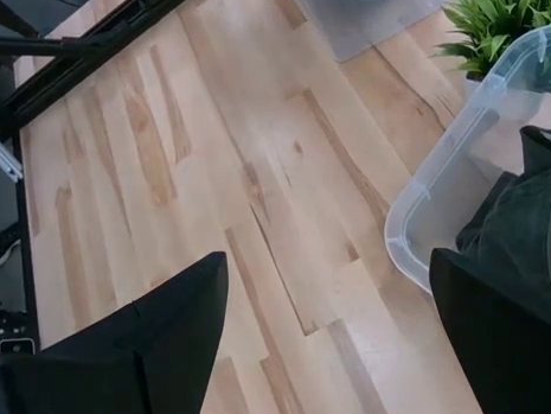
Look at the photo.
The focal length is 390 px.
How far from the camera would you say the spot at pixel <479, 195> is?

35.0 centimeters

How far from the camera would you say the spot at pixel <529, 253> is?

24.1 centimeters

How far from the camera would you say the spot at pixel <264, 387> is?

40.1 centimeters

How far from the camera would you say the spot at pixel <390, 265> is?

38.4 centimeters

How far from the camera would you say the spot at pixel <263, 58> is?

53.9 centimeters

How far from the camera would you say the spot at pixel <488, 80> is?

24.3 centimeters

